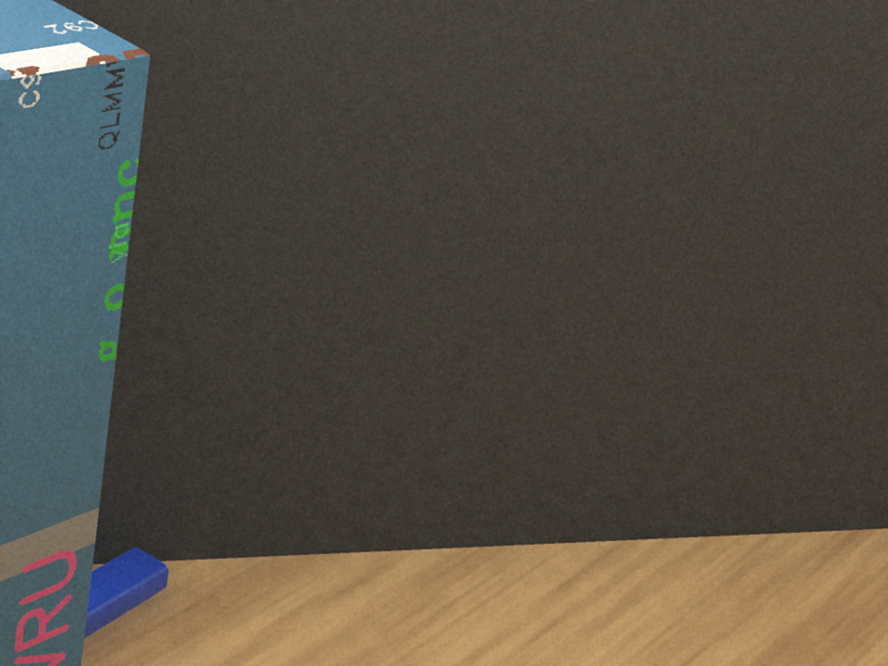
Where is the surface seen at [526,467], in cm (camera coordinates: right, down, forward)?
(2.4, 3.9, 51.0)

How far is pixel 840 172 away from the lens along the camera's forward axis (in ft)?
1.616

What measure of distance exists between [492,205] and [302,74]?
6.6 cm

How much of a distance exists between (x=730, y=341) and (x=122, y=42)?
0.780ft

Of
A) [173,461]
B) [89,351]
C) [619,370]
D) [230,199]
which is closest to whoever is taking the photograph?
[89,351]

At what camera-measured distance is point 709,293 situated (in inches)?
19.66

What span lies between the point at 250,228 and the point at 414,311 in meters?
0.053

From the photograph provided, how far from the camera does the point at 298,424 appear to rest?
477mm

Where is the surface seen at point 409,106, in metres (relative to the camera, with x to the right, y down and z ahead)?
(-0.009, -0.056, 0.439)

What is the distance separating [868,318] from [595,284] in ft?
0.304

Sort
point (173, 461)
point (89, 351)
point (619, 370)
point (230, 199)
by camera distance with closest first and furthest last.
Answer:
point (89, 351) → point (230, 199) → point (173, 461) → point (619, 370)

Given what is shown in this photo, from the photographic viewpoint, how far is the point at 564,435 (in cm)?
50.8

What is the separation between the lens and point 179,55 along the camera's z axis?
41.3 centimetres

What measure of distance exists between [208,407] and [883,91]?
0.662ft

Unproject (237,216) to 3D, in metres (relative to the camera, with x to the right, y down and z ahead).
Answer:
(-0.051, -0.029, 0.439)

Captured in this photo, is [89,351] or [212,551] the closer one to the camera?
[89,351]

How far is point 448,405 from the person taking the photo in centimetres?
49.0

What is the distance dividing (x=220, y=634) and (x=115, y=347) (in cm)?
13.1

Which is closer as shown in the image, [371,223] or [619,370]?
[371,223]

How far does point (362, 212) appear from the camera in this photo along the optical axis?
0.450m

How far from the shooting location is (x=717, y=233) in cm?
49.0

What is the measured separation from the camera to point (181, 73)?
0.416 metres
